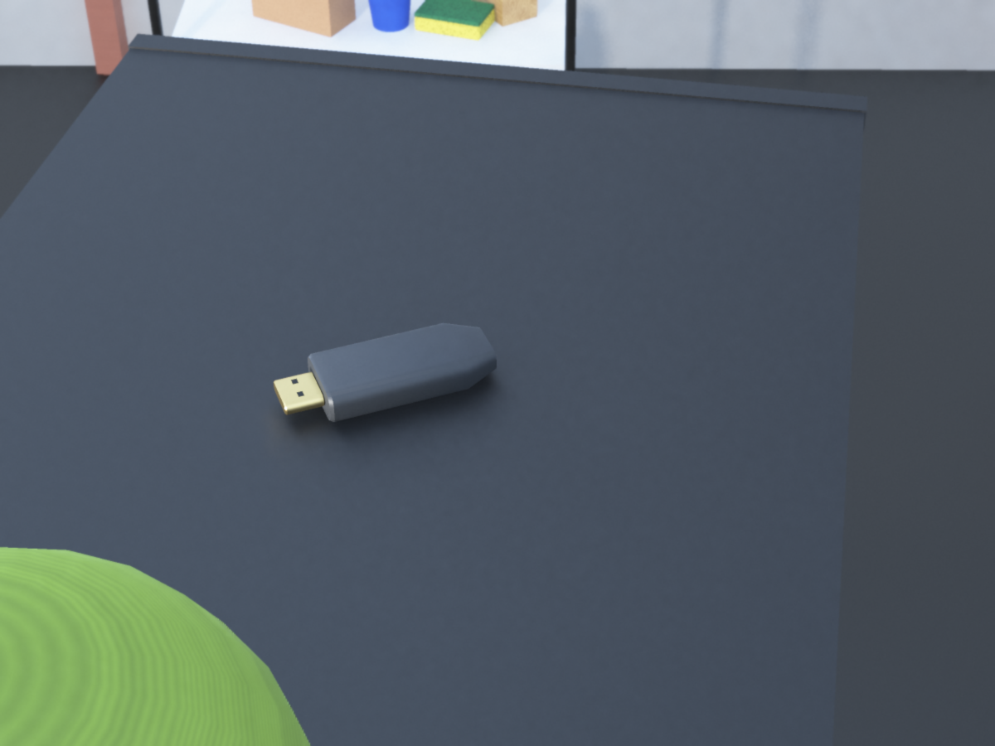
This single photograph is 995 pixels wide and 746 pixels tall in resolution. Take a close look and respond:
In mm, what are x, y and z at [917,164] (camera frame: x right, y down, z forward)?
(715, -355, 2889)

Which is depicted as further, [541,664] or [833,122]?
[833,122]

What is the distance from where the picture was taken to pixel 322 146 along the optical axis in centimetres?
36.1

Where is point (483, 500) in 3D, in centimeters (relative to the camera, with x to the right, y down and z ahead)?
(-0.2, 2.1, 27.4)

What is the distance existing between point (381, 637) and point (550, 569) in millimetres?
29

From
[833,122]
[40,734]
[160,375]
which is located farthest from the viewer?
[833,122]

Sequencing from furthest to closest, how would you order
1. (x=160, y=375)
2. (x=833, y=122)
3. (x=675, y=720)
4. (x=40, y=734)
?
(x=833, y=122)
(x=160, y=375)
(x=675, y=720)
(x=40, y=734)

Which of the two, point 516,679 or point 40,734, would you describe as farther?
point 516,679

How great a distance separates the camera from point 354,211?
13.41 inches

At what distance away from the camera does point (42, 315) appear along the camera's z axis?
0.31 meters

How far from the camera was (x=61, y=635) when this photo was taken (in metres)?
0.16

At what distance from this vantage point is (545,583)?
26.0 centimetres

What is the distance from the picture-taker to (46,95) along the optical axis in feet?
10.16

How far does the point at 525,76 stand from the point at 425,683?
0.18m

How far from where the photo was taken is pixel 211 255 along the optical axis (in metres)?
0.33

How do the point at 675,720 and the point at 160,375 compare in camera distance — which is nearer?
the point at 675,720

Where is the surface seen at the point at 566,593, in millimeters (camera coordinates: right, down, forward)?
(11, 34, 258)

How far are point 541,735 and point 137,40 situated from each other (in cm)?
22.5

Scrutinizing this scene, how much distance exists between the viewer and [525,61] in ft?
6.98

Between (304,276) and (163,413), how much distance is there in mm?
45

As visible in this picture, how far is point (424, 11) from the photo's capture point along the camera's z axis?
85.88 inches

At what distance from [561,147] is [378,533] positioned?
4.77 inches

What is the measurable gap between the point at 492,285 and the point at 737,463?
0.07m
